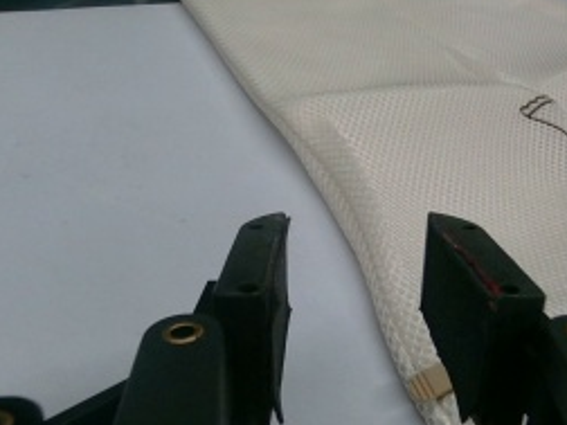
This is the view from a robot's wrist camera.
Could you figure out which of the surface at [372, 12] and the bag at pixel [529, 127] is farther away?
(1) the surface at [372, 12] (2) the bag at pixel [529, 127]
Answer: 1
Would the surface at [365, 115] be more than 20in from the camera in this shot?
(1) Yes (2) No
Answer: 2
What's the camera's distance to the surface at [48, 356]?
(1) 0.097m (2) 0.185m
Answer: 2
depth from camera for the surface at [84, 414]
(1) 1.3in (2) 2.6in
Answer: 2
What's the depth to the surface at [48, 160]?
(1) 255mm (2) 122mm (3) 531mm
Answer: 1
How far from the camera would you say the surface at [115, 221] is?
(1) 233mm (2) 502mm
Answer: 1
